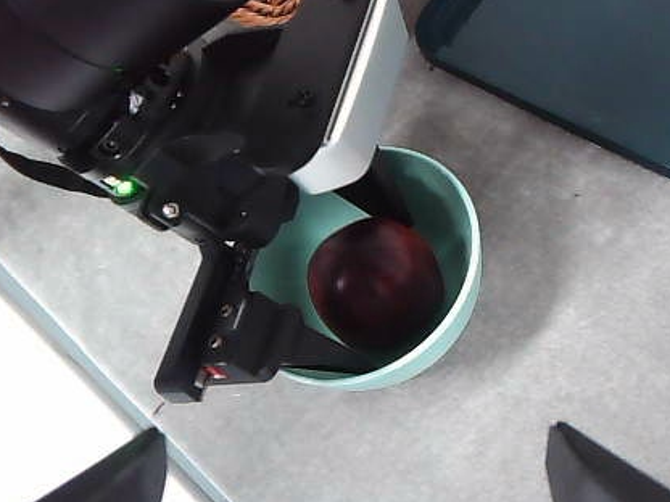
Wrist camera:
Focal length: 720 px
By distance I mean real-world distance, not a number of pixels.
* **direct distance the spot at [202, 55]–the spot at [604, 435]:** 22.5 cm.
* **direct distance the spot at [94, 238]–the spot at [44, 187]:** 6.8 cm.
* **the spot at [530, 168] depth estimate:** 37.1 cm.
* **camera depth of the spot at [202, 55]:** 24.2 cm.
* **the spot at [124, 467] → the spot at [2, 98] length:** 13.2 cm.
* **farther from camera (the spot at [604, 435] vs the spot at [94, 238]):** The spot at [94, 238].
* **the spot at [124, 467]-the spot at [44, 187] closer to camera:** The spot at [124, 467].
